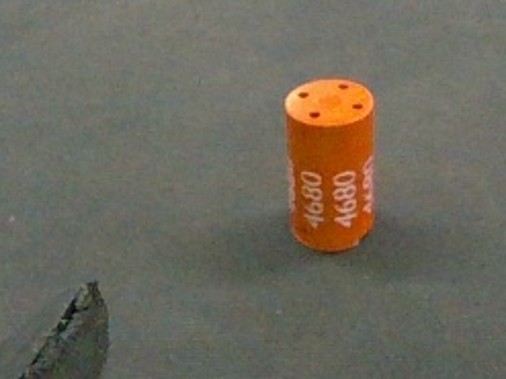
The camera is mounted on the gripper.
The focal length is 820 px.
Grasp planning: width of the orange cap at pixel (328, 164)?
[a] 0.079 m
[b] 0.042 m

b

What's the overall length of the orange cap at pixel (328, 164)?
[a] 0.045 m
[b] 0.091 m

b

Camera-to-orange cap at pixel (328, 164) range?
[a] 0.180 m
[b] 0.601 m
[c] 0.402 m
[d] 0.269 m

c

